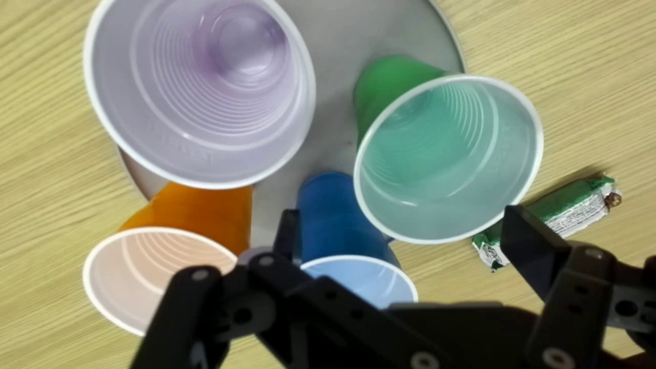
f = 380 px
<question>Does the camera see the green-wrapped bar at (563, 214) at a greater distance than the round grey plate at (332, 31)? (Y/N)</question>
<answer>Y</answer>
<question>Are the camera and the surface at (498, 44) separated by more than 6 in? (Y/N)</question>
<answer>Y</answer>
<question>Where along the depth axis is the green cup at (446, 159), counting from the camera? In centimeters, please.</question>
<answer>around 24.5 cm</answer>
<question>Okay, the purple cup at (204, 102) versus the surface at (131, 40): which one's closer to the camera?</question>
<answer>the surface at (131, 40)</answer>
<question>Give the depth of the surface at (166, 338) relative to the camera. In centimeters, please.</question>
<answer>around 8.6 cm</answer>
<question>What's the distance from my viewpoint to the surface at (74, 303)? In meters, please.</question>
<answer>around 0.376 m</answer>
